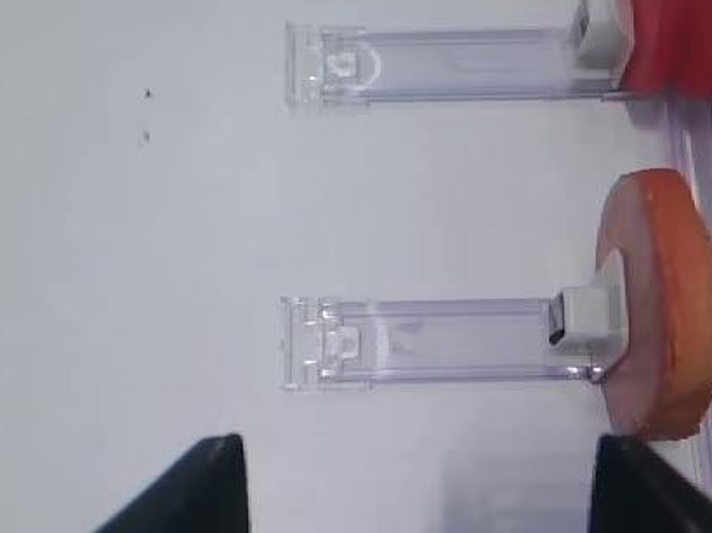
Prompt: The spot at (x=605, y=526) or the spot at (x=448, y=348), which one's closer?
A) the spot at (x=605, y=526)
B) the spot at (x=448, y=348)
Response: A)

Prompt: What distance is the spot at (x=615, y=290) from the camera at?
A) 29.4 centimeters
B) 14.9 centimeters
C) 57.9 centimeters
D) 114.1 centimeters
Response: A)

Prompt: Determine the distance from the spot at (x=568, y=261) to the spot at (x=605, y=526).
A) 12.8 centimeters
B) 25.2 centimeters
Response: B)

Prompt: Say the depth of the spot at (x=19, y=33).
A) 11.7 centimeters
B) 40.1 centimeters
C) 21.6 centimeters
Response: B)

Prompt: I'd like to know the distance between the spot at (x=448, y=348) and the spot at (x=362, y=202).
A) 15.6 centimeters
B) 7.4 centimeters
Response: B)

